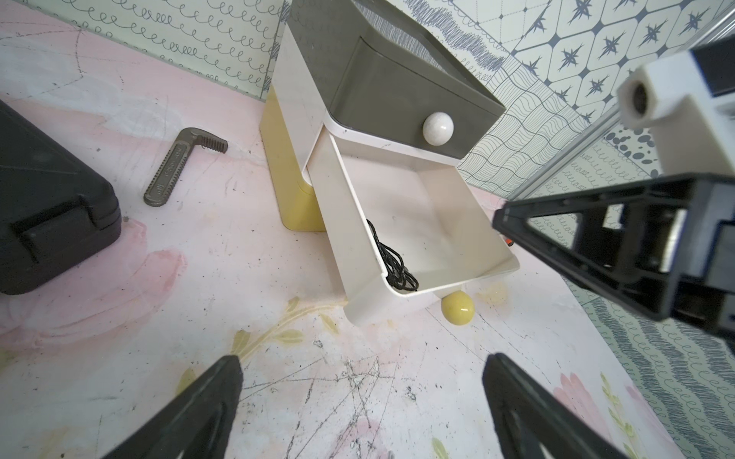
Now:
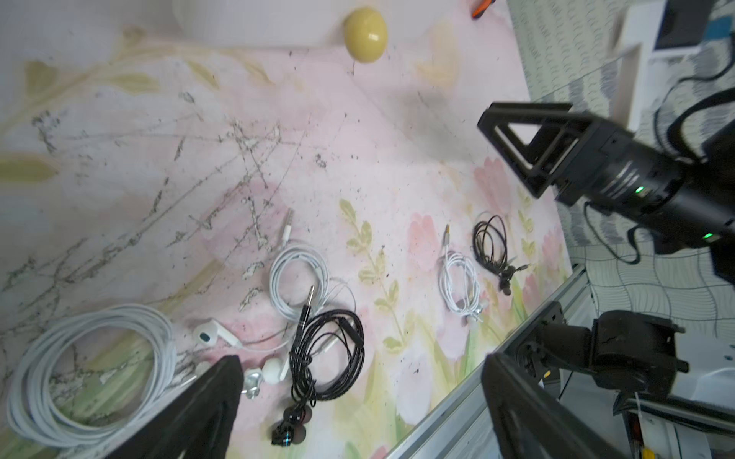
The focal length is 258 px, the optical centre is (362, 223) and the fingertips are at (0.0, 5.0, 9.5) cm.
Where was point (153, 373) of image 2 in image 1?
out of view
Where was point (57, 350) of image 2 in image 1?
out of view
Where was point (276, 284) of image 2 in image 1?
out of view
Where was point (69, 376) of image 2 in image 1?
out of view
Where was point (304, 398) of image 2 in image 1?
out of view
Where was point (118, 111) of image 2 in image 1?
[276, 361]
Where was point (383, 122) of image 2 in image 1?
[456, 346]
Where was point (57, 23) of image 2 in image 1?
[256, 302]
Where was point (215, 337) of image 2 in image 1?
out of view
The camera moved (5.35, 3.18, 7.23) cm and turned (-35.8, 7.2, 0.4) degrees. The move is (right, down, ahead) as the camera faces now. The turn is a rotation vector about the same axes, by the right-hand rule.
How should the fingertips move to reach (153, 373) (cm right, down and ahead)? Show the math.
Match in image 1: out of view, so can't triangulate
Depth ~ 15.0 cm
Right of the camera ~ -12.2 cm
Down from the camera ~ 8.2 cm
Offset = (right, down, depth) - fingertips = (-12.2, 8.2, 15.0) - (0.0, 5.0, 9.5) = (-12.2, 3.2, 5.5) cm
If I closed now, would that point be between the fingertips? no
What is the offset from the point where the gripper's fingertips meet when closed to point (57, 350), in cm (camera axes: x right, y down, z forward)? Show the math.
Match in image 1: out of view, so can't triangulate
Depth ~ 13.5 cm
Right of the camera ~ -16.0 cm
Down from the camera ~ 6.2 cm
Offset = (right, down, depth) - fingertips = (-16.0, 6.2, 13.5) - (0.0, 5.0, 9.5) = (-16.0, 1.2, 4.0) cm
If I closed now, would that point be between the fingertips? no
